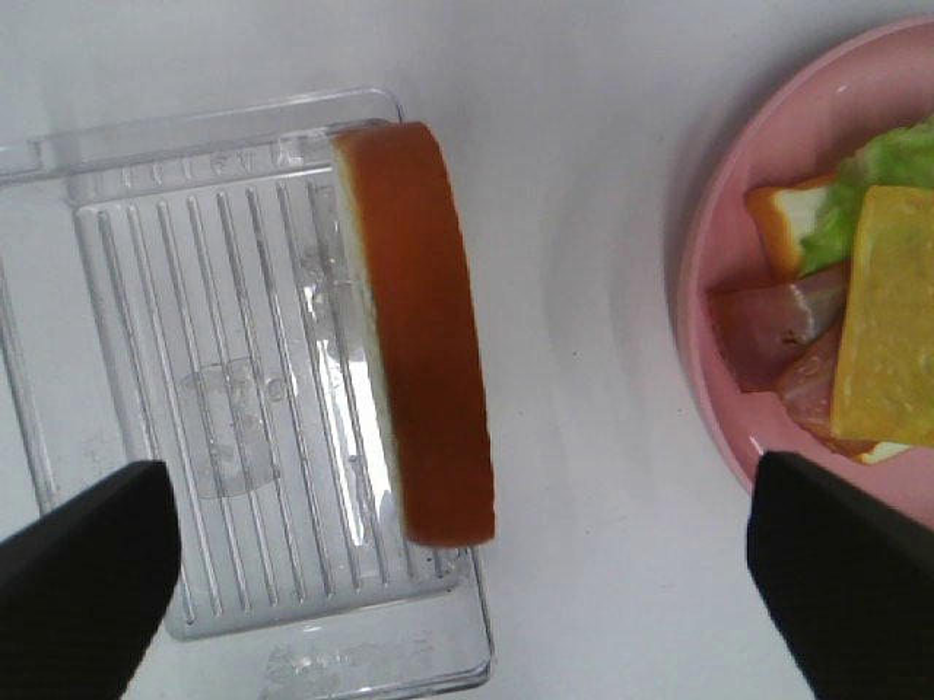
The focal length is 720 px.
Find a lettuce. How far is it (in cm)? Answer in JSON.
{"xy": [896, 156], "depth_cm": 25.2}
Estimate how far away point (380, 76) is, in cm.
27.2
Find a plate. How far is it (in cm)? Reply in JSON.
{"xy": [870, 86], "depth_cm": 26.9}
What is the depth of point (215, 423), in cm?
28.0
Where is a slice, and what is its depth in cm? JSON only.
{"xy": [403, 247], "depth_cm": 14.1}
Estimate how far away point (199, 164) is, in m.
0.270
